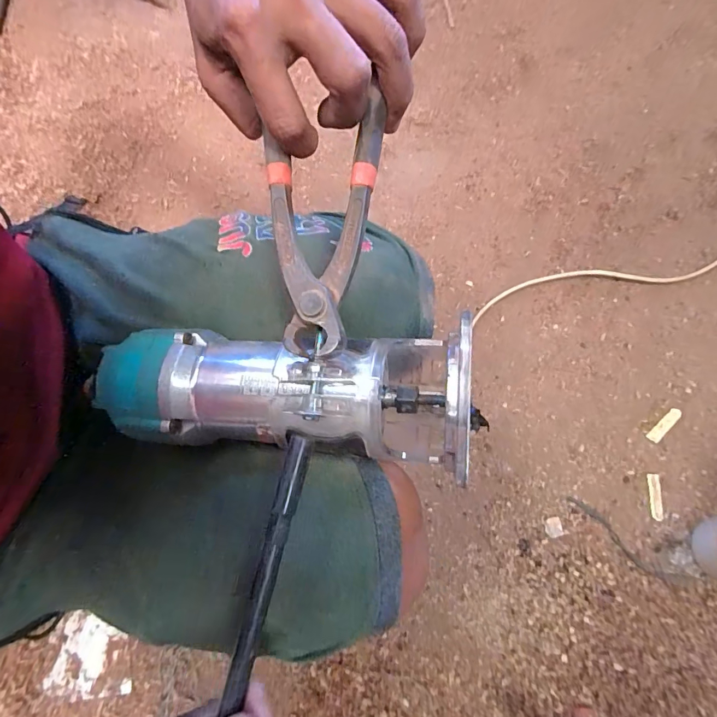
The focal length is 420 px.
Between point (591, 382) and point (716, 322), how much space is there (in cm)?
21.9

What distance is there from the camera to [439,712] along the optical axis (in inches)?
21.83

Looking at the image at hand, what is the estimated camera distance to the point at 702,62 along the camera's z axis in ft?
2.364

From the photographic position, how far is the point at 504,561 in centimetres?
57.7

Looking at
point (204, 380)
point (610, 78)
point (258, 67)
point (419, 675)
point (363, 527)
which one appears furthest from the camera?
point (610, 78)

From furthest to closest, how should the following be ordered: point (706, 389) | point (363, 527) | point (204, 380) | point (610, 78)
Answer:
point (610, 78) → point (706, 389) → point (204, 380) → point (363, 527)

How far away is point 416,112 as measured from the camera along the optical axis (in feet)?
2.318

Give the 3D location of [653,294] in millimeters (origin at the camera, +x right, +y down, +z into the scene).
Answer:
(449, -98, 635)

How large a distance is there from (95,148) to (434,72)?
60.5cm

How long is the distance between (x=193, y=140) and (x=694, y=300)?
2.807 ft

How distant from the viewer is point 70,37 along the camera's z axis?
2.552ft

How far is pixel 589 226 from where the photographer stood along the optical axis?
0.660 metres

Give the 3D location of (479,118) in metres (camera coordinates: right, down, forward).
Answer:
(0.204, -0.404, 0.700)

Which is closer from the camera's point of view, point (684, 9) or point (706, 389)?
point (706, 389)

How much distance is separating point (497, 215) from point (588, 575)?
0.542 meters

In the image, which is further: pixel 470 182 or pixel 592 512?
pixel 470 182

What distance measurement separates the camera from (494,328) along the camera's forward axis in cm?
63.4

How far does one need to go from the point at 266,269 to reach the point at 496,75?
68.5 cm

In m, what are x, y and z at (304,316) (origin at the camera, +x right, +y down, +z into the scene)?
(-0.027, -0.021, 0.208)

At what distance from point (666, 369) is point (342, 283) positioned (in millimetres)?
620

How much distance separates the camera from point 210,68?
0.718 feet

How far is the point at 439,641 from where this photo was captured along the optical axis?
56.7cm

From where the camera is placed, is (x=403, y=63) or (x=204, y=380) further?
(x=204, y=380)
